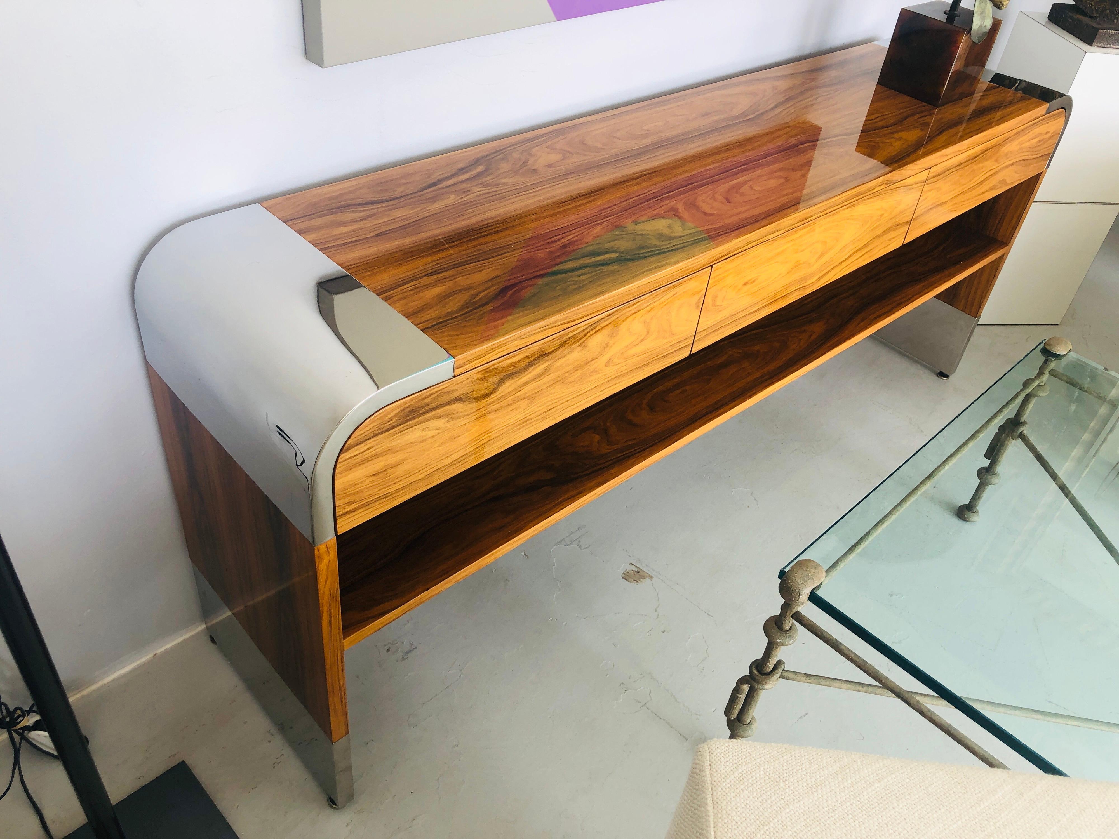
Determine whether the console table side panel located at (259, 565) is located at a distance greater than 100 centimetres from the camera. yes
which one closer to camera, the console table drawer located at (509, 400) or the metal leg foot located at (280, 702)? the console table drawer
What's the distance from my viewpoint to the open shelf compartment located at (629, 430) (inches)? 84.7 inches
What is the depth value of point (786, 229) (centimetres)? 201.3 centimetres
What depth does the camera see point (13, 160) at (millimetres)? 1631 millimetres
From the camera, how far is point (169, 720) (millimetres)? 2057 millimetres
